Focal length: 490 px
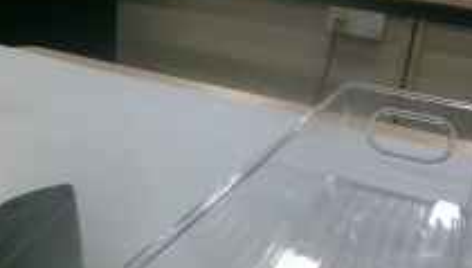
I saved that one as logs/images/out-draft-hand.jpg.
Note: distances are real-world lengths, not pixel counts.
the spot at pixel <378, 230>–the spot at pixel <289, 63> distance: 4.5 ft
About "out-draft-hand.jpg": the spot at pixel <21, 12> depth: 5.2 ft
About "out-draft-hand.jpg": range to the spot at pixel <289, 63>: 5.3 ft
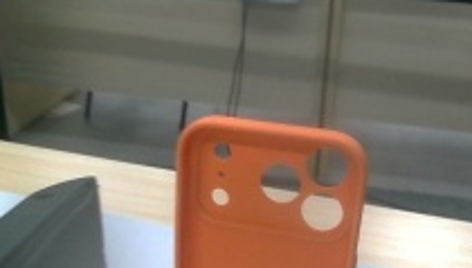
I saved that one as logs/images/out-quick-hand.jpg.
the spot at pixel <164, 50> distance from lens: 5.0 ft
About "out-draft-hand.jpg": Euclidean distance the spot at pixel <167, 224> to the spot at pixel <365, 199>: 0.4 ft
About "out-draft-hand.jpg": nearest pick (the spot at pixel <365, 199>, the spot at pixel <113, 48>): the spot at pixel <365, 199>
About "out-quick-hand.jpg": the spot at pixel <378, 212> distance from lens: 1.4 ft
